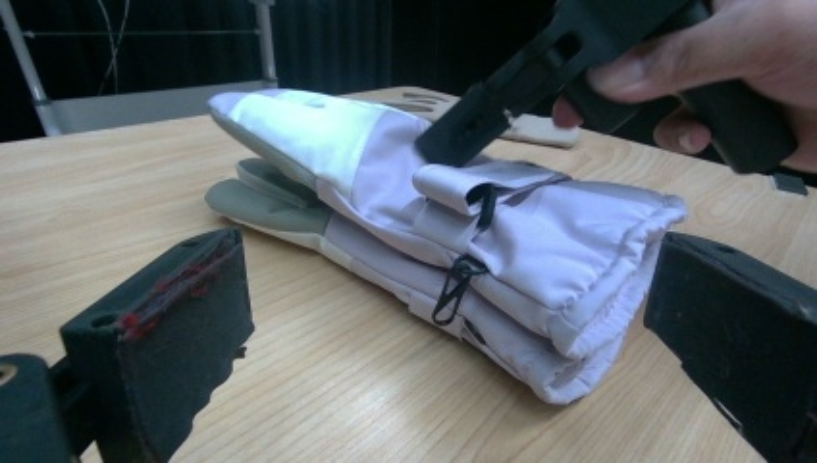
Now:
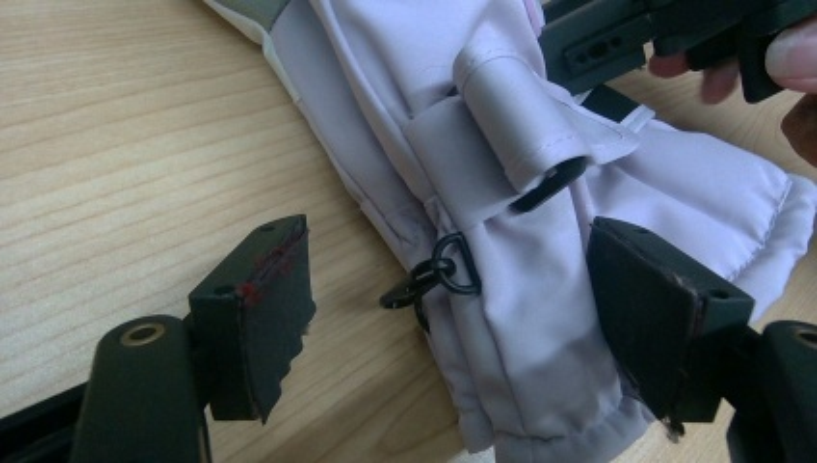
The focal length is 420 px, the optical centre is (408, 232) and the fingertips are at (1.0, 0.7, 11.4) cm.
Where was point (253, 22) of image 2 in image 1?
[311, 234]
